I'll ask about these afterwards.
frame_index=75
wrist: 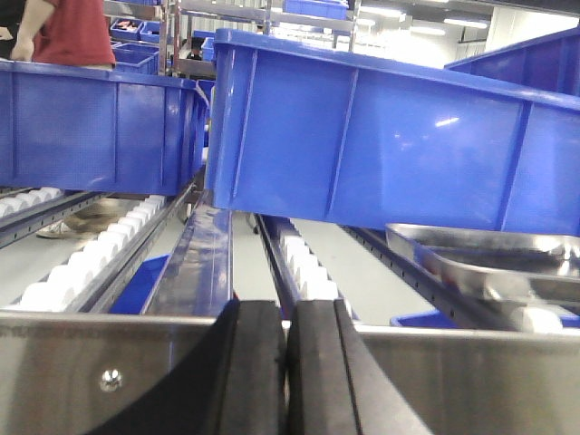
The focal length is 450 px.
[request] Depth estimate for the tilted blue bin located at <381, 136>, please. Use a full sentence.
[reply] The camera sees the tilted blue bin located at <381, 136> at a depth of 0.463 metres.
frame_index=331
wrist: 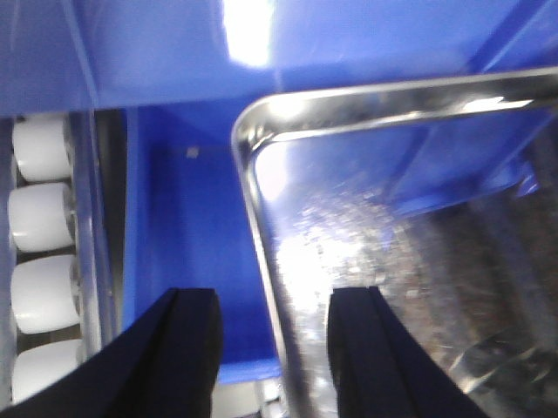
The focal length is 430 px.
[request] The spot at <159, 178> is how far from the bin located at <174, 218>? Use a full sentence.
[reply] In the real scene, the bin located at <174, 218> and the spot at <159, 178> are separated by 0.080 metres, point to point.
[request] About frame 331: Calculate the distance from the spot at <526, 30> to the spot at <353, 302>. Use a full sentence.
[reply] The spot at <353, 302> lies at a distance from the spot at <526, 30> of about 0.209 metres.
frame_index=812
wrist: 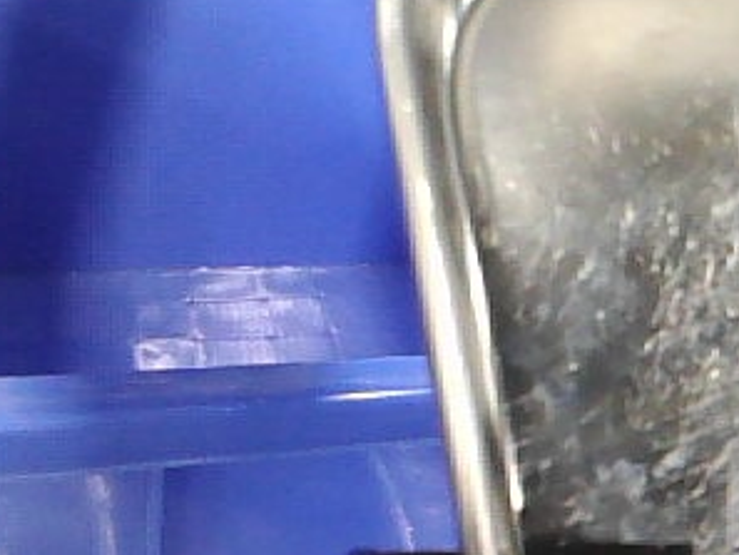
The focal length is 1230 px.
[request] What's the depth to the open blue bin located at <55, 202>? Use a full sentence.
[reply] Measured from the camera, the open blue bin located at <55, 202> is 0.592 metres away.
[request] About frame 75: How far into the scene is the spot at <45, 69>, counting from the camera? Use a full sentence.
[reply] The camera sees the spot at <45, 69> at a depth of 0.634 metres.
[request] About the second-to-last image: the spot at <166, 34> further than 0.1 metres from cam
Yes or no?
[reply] Yes
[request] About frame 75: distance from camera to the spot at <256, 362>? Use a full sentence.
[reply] The camera sees the spot at <256, 362> at a depth of 0.080 metres.
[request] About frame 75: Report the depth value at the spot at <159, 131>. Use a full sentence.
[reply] The spot at <159, 131> appears at a camera distance of 0.689 metres.
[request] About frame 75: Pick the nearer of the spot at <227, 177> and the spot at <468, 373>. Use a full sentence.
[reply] When the spot at <227, 177> and the spot at <468, 373> are compared by distance to the camera, the closer is the spot at <468, 373>.
